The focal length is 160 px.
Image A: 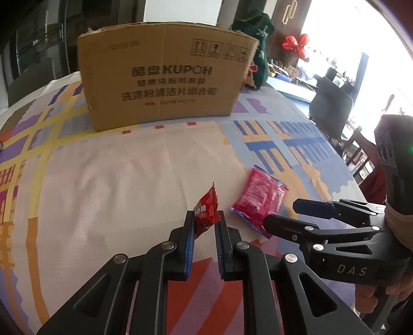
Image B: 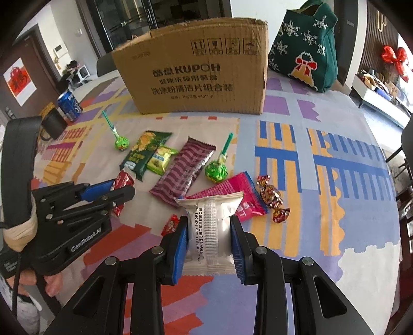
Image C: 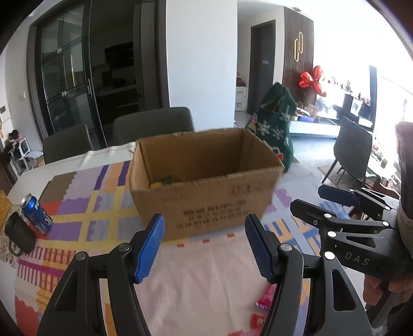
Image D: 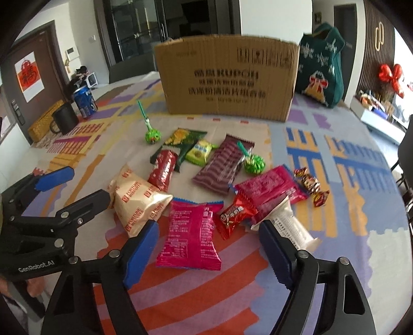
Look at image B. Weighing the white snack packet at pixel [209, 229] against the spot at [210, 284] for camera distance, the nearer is the white snack packet at pixel [209, 229].
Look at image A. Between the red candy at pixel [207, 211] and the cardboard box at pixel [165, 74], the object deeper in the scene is the cardboard box.
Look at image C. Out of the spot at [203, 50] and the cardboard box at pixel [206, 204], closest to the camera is the cardboard box at pixel [206, 204].
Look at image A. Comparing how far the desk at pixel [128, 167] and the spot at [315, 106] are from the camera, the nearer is the desk at pixel [128, 167].
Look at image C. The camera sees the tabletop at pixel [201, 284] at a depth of 22.2 cm.
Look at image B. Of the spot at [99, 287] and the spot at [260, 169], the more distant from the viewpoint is the spot at [260, 169].
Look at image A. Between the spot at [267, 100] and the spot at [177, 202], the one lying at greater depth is the spot at [267, 100].
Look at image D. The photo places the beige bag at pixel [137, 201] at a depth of 15.1 cm.
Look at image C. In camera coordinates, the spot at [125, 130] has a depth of 62.4 cm.
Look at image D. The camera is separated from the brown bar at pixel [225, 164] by 19.7 cm.
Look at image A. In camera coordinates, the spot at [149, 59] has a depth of 14.0 cm.
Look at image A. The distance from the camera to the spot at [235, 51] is 15.9 cm.
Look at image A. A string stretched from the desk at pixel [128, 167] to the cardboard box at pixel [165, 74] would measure 12.4 cm.
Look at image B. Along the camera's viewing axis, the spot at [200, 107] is 24.9 cm out.
